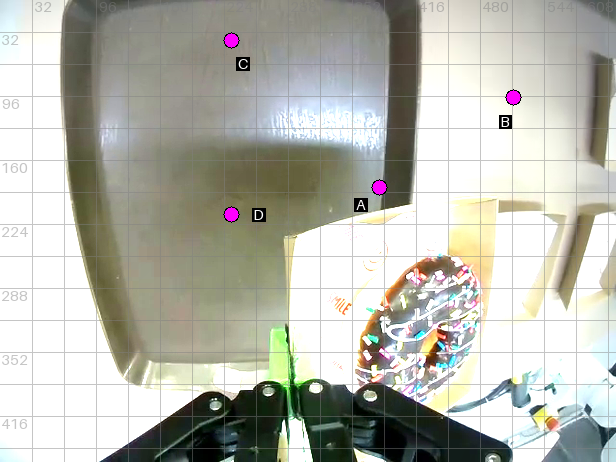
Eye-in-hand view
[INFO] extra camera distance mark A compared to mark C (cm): 6.3
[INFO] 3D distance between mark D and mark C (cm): 14.6
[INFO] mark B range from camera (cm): 29.7
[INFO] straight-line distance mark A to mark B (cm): 18.1
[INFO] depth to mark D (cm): 29.6
